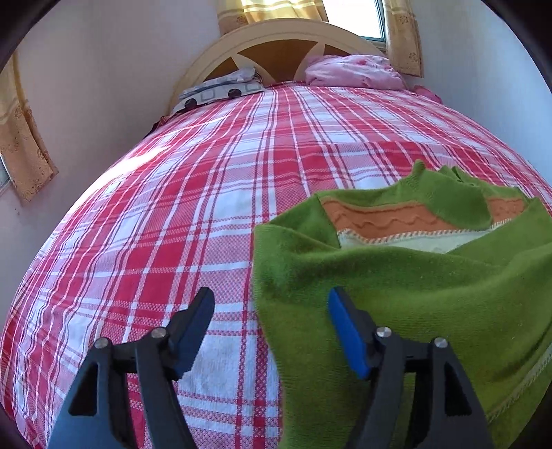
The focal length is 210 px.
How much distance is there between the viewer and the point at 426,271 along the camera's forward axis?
4.34 inches

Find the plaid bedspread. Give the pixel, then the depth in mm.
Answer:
(207, 193), 248 mm

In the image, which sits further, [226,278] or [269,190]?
[269,190]

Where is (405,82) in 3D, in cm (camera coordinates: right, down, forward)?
(104.5, -118.2, 104.3)

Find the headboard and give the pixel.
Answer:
(276, 38)

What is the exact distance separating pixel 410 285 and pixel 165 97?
1.848 m

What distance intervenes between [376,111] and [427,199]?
1.350 feet

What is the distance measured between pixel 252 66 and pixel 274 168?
1.366 meters

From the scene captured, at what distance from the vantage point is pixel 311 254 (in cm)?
13.4

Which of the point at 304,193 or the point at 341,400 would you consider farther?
the point at 304,193

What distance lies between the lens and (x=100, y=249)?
0.731 ft

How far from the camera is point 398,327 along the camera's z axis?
9.6cm

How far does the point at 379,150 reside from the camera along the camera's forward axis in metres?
0.256

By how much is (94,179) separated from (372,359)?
5.501 ft

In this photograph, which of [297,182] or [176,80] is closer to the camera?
[297,182]

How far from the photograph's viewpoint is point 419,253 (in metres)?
0.116

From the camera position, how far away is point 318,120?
410 millimetres

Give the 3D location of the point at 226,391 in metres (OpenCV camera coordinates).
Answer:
(-0.026, 0.092, 0.098)

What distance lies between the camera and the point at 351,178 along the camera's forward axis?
0.740ft
